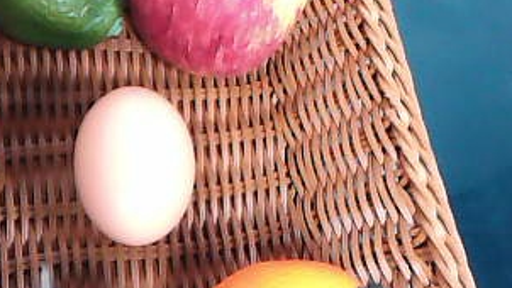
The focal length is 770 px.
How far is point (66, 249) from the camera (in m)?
0.287
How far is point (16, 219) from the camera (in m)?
0.286
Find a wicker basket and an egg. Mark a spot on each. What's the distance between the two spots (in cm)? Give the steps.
Wicker basket: at (316, 163), depth: about 31.3 cm
Egg: at (134, 146), depth: about 26.7 cm
Gap across the image: about 7.0 cm
Depth gap = 31.3 - 26.7 = 4.6 cm
Distance = sqrt(gap across the image^2 + depth gap^2) = sqrt(7.0^2 + 4.6^2) = 8.4 cm
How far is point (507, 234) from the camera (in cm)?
35.0
